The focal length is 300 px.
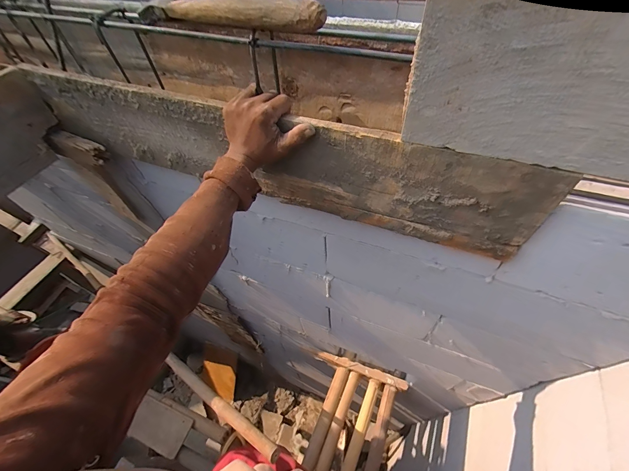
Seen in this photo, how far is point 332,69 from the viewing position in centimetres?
42.5

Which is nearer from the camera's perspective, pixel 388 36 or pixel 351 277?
pixel 388 36

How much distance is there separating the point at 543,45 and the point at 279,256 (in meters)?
0.65

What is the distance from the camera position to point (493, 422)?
982mm

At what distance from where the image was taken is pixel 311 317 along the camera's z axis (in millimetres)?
1100

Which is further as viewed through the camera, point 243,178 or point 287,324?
point 287,324

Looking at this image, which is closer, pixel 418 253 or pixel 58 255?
pixel 418 253

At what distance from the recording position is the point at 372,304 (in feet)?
2.58

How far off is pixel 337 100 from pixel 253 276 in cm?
67.8

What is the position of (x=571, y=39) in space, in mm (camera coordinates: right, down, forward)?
(192, -146, 220)

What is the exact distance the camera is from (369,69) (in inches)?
16.05

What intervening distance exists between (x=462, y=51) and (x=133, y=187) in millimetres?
791

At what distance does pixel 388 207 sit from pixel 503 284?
0.26 metres

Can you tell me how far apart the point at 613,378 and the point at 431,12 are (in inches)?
29.60

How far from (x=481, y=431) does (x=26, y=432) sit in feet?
4.24

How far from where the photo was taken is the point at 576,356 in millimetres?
617

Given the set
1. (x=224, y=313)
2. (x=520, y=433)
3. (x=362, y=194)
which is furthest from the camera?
(x=224, y=313)

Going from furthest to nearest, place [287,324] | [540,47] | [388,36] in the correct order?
1. [287,324]
2. [388,36]
3. [540,47]

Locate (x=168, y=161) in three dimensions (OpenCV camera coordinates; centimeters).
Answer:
(-28.5, -14.6, 58.0)

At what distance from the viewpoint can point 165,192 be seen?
778mm

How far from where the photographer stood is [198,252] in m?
0.35

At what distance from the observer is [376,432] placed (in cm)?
124.6

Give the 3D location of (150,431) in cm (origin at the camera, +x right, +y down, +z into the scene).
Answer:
(-64.0, 76.9, 115.7)
